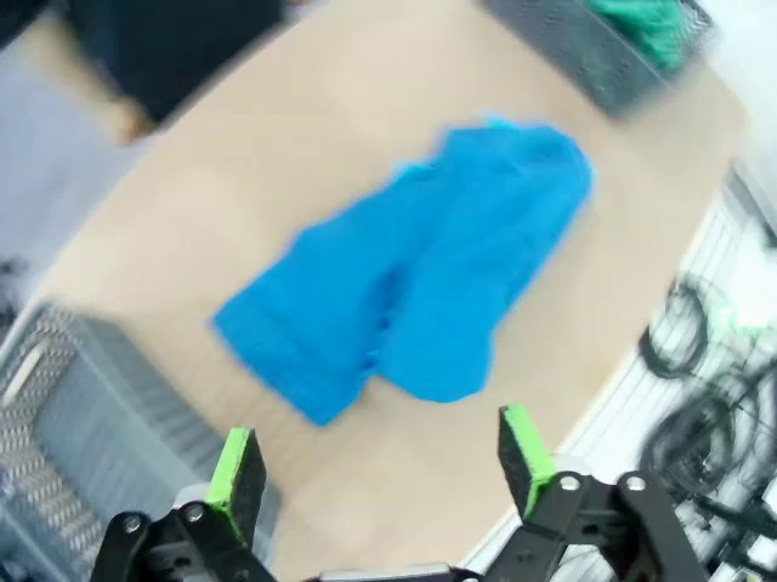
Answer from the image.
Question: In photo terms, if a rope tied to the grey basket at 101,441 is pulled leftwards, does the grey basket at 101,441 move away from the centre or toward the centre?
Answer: away from the centre

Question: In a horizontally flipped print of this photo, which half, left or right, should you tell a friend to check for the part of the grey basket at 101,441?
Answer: right

